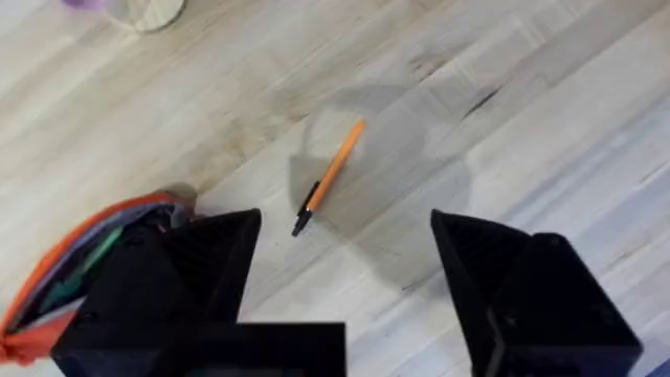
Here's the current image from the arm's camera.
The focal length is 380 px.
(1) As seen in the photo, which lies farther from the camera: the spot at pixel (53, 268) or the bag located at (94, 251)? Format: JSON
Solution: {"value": "bag located at (94, 251)"}
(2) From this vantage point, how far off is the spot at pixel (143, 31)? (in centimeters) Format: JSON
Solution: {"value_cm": 41.8}
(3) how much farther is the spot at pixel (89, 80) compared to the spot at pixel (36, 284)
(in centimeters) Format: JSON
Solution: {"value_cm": 9.4}
